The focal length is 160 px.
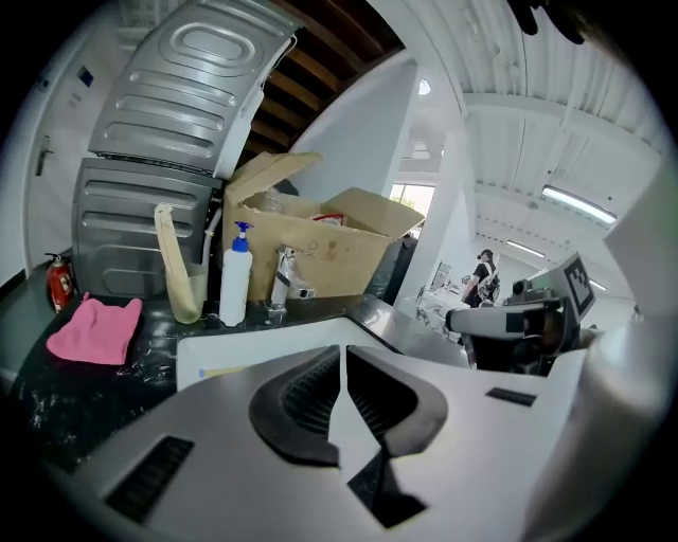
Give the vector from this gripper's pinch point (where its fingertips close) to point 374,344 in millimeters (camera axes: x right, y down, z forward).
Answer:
(87, 152, 292)

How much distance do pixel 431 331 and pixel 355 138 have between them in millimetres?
1397

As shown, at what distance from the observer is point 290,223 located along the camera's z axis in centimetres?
36.9

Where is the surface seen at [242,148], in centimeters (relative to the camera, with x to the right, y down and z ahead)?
(-35.9, -44.5, 45.4)

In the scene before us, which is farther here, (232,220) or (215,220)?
(215,220)

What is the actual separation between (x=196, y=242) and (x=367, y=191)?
922 mm

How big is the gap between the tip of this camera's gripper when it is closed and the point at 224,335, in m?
0.284

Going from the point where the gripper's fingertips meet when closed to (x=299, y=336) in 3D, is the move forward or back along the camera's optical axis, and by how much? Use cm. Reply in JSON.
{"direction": "forward", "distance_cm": 25.1}

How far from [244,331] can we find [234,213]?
0.268 metres

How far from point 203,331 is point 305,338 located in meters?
0.220

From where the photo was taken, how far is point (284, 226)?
0.363 m

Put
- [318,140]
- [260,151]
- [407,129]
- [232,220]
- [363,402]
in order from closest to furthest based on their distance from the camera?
1. [363,402]
2. [232,220]
3. [407,129]
4. [318,140]
5. [260,151]

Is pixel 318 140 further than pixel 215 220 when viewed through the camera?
Yes

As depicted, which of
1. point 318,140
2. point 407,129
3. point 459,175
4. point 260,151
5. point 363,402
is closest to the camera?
point 363,402

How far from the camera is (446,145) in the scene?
1280 millimetres

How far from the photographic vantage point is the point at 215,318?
0.273 meters

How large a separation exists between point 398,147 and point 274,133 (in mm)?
1474

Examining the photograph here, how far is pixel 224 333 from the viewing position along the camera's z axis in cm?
25.7

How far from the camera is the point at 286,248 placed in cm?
34.8

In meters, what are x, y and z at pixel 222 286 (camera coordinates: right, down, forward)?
(-0.211, 0.032, 0.253)

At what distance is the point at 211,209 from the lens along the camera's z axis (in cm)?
45.2

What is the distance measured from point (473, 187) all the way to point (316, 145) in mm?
2667

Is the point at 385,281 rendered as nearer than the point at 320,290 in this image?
No

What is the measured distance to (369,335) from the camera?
438 mm

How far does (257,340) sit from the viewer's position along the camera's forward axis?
30.1 cm

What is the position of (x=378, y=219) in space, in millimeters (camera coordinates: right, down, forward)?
(191, -238, 741)

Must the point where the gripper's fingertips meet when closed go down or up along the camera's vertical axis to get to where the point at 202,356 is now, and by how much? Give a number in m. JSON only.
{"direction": "down", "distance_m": 0.104}
